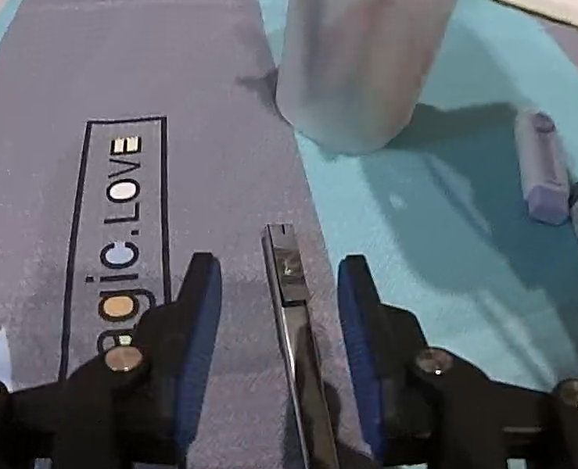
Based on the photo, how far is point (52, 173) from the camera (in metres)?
0.191

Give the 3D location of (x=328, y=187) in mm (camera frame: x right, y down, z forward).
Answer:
(17, -21, 212)

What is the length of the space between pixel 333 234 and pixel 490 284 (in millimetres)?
71

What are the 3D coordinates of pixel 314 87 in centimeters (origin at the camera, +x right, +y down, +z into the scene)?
(1.2, -6.4, 20.5)

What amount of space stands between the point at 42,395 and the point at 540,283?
0.196m

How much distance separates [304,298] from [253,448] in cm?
5.9

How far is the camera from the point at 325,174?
21.6cm

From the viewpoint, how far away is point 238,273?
180 mm

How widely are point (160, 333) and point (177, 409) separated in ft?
0.061

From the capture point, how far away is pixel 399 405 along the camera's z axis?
7.7 cm

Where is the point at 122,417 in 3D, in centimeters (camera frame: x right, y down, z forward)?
(-2.7, 3.1, 7.1)

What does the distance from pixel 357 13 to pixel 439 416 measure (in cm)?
14.7

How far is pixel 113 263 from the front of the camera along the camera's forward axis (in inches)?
6.80

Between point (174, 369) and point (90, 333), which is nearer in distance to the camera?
point (174, 369)

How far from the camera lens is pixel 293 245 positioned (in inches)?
7.50

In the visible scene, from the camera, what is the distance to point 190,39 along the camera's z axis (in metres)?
0.262

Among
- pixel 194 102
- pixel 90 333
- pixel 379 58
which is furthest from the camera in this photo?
pixel 194 102

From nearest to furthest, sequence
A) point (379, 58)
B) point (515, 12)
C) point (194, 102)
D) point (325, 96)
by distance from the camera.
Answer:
1. point (379, 58)
2. point (325, 96)
3. point (194, 102)
4. point (515, 12)

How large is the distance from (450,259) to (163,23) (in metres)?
0.215

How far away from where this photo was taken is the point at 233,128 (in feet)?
0.736

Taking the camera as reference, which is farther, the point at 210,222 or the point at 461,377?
the point at 210,222

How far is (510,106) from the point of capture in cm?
27.1

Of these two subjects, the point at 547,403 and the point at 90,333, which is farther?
the point at 90,333
